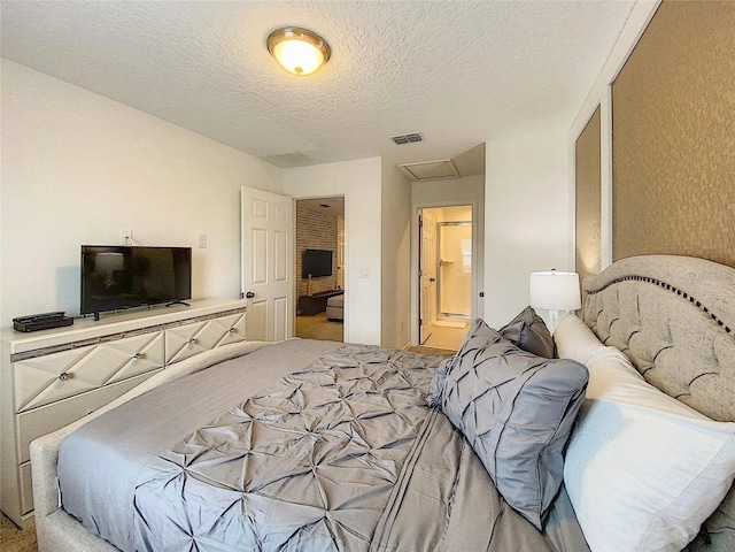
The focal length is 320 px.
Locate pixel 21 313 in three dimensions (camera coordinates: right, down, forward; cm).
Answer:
(-215, 23, 200)

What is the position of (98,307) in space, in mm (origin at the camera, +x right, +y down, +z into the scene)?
(-1828, 214, 2186)

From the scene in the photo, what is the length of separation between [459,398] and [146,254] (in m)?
2.54

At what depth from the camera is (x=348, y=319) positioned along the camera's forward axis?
3.99 meters

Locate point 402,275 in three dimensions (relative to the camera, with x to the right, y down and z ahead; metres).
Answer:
(0.51, -0.01, 4.71)

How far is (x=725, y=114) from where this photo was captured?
3.00 ft

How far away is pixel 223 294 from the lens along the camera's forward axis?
346 centimetres

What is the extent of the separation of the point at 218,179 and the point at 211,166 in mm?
146

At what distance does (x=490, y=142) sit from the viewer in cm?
332

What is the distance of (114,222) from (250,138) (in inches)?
57.5

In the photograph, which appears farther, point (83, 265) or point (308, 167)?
point (308, 167)

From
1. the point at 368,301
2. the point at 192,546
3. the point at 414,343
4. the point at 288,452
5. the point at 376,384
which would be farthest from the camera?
the point at 414,343

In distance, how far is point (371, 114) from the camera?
270 centimetres

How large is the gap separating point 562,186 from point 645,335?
2.44m

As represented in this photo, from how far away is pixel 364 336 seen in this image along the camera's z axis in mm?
3906

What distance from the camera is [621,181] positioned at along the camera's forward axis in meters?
1.68

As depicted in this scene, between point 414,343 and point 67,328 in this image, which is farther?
point 414,343

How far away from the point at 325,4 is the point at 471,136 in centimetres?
205

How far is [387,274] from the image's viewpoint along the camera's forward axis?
4070 millimetres

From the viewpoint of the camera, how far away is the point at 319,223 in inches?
318

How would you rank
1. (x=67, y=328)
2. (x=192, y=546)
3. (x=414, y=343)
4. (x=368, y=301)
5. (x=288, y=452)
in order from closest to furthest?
(x=192, y=546)
(x=288, y=452)
(x=67, y=328)
(x=368, y=301)
(x=414, y=343)

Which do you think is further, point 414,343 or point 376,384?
point 414,343

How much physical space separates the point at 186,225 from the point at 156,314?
3.42ft
